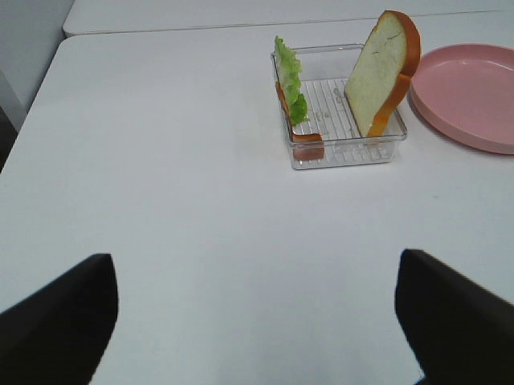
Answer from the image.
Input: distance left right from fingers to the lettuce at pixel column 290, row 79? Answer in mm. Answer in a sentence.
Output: In the left-right direction, the lettuce at pixel column 290, row 79 is displaced from the claw by 47 millimeters to the right.
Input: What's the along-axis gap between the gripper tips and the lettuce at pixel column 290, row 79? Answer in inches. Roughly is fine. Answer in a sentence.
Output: The forward distance from the fingertips along the tool axis to the lettuce at pixel column 290, row 79 is 15 inches.
